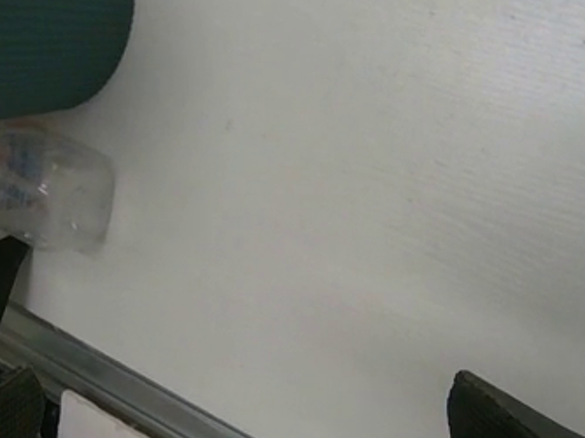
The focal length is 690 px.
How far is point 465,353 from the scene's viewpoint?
385mm

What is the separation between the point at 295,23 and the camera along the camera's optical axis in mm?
404

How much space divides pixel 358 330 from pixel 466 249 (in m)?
0.085

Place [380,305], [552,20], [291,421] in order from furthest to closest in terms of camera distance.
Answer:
[291,421]
[380,305]
[552,20]

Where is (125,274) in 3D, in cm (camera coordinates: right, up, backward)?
(-12.3, -4.1, -50.2)

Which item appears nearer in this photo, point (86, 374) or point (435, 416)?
point (435, 416)

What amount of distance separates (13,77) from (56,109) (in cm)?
8.6

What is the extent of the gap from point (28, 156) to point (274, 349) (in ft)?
0.726

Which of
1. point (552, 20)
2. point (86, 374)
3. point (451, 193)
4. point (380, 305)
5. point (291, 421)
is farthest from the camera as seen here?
point (86, 374)

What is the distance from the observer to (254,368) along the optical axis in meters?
0.460

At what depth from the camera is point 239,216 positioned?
17.53 inches

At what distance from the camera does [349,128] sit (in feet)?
1.307

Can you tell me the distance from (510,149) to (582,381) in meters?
0.127

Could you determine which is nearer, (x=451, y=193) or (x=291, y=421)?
(x=451, y=193)

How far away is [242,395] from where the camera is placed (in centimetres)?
46.9

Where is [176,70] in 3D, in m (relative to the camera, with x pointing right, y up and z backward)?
(-0.075, 0.093, -0.450)

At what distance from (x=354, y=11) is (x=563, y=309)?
0.634 feet

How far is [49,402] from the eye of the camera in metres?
0.569

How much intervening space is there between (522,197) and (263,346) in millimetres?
193

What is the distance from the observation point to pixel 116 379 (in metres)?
0.528

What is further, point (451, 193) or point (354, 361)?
point (354, 361)

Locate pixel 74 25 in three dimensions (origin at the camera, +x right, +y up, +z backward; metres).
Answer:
(-0.128, 0.112, -0.413)

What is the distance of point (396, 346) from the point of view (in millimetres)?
406
